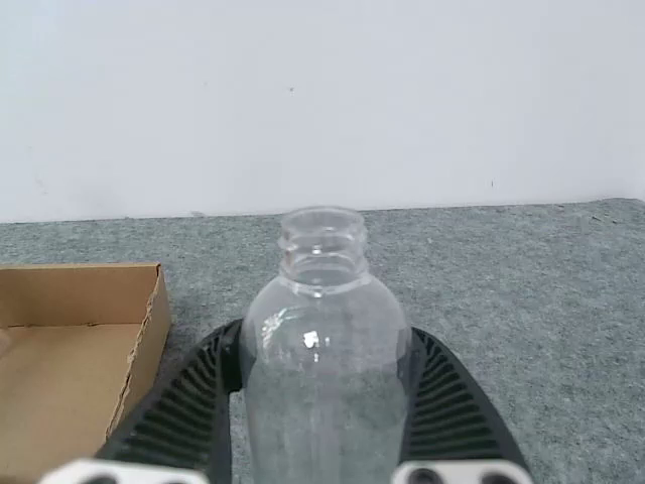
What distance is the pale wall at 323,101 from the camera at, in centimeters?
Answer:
46 cm
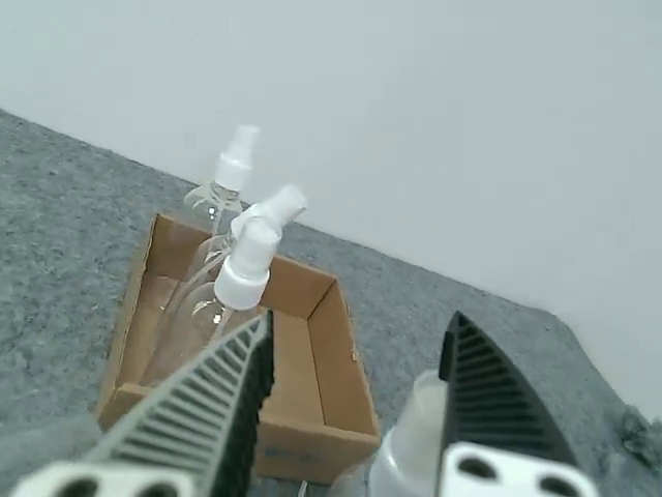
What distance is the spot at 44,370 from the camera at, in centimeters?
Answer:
30 cm
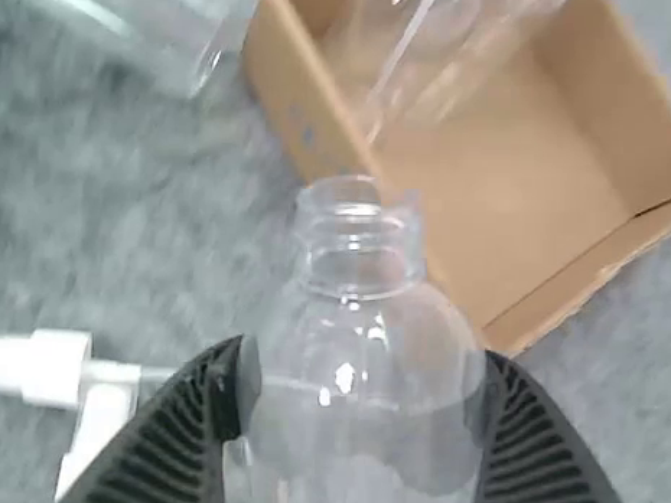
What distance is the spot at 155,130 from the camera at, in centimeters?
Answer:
28 cm
